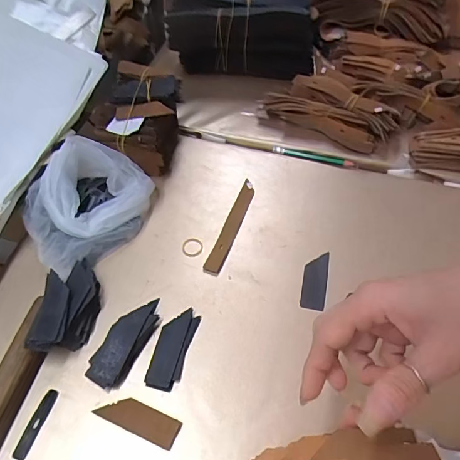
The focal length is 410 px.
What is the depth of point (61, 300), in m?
0.36
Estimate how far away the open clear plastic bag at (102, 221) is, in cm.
42.8
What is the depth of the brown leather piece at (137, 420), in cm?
32.8
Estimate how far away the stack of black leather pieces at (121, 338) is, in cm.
36.1
